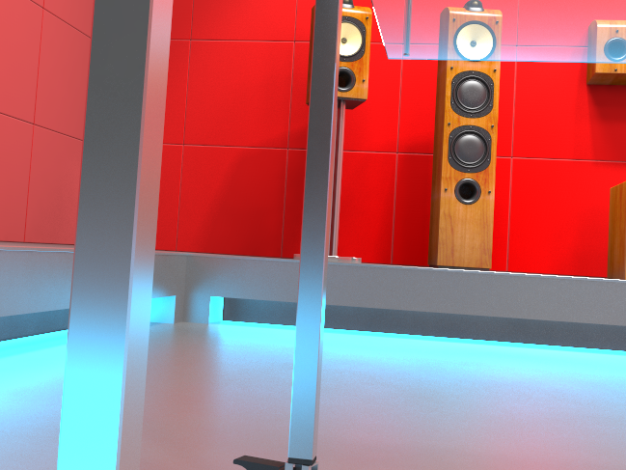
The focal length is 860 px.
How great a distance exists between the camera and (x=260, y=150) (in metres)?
3.92

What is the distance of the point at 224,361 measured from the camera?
2.11 meters

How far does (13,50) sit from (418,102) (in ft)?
5.69

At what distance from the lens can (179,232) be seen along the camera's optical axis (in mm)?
3972

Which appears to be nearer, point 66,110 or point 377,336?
point 377,336

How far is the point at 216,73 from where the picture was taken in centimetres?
397

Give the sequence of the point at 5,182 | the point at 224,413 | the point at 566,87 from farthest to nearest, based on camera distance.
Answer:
the point at 566,87 → the point at 5,182 → the point at 224,413

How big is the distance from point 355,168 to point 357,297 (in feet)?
3.16

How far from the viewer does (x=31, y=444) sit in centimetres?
115

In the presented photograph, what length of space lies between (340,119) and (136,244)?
3.07 meters

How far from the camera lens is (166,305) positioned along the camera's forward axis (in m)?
3.05

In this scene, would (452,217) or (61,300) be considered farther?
(452,217)

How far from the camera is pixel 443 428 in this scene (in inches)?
57.0

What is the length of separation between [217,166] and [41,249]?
1991 millimetres

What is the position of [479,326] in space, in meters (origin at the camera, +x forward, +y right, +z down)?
(3.17, 0.61, 0.33)

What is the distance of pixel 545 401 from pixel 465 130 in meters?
1.62

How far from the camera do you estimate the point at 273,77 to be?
393 centimetres

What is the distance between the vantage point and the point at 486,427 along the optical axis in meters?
1.48

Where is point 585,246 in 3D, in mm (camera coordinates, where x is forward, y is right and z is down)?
(3694, 1163, 48)

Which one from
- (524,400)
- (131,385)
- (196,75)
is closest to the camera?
(131,385)

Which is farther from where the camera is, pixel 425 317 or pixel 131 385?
pixel 425 317

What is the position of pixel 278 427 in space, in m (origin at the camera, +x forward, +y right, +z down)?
(1.36, -0.06, 0.30)

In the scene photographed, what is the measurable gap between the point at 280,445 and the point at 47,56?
9.38ft
